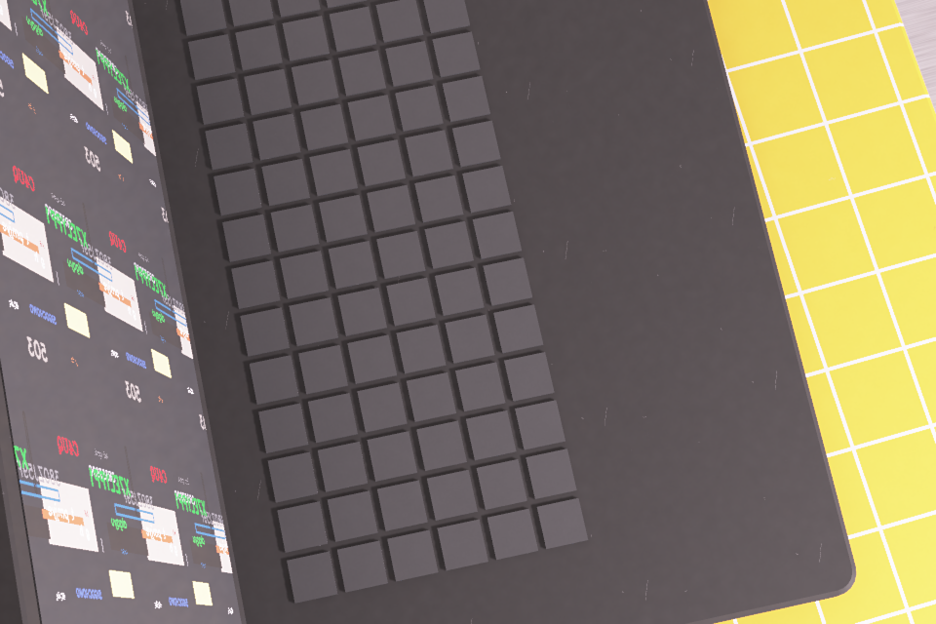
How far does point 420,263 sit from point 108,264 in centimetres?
13.8

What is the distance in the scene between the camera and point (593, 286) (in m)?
0.671

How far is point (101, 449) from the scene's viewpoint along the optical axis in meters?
0.525

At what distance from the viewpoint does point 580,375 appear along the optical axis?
0.663 m

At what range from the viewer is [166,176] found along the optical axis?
679 mm

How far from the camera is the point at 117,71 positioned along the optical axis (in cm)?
64.6

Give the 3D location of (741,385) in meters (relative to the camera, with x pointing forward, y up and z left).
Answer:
(0.662, -0.028, -0.104)

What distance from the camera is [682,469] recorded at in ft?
2.149

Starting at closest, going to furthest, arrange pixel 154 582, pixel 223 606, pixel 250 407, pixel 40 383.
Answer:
pixel 40 383, pixel 154 582, pixel 223 606, pixel 250 407

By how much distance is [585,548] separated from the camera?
648 millimetres

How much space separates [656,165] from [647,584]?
16.3 centimetres

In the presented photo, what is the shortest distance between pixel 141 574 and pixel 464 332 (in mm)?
179

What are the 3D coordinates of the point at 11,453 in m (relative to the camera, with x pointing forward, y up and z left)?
(0.455, -0.037, 0.119)

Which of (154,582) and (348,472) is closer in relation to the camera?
(154,582)

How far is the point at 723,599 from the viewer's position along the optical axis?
25.36 inches

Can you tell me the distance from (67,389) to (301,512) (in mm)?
160

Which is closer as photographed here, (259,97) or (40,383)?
(40,383)
